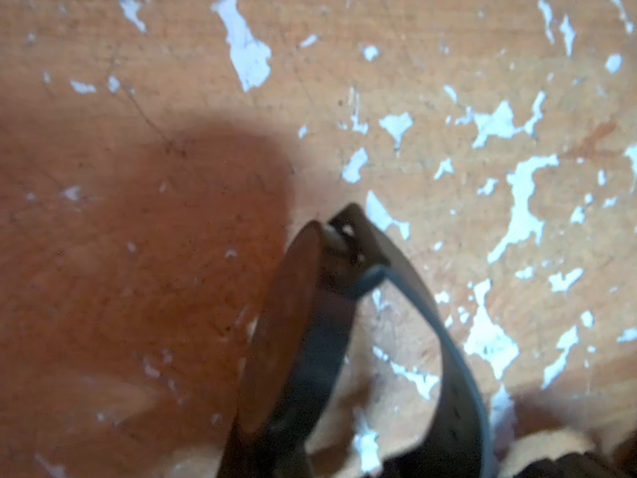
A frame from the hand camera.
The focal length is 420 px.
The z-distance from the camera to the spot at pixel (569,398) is 16 cm.
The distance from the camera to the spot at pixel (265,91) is 9 cm.
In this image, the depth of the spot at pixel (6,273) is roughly 8 cm.
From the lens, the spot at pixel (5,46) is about 7 cm away.
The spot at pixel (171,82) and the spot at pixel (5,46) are 3 cm apart.
